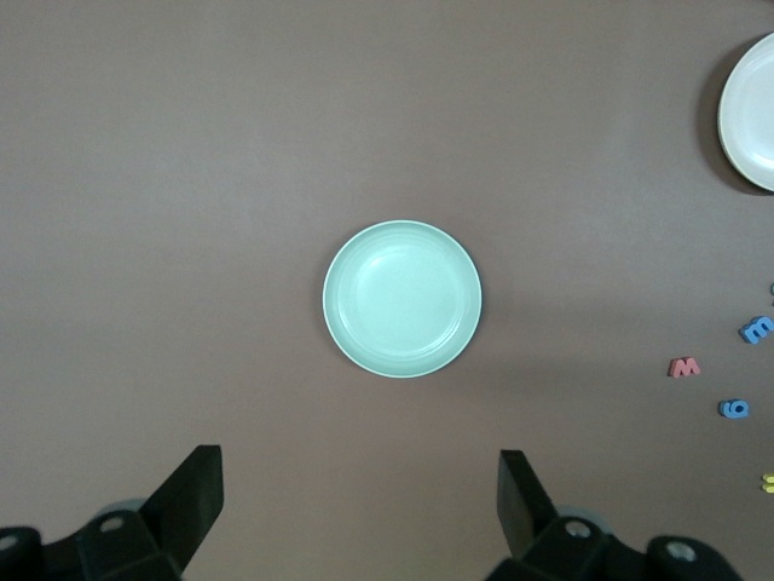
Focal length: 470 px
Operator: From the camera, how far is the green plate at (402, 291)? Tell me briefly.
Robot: It's about 0.610 m away.
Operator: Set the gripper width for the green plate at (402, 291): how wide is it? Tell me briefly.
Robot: Looks like 0.199 m.
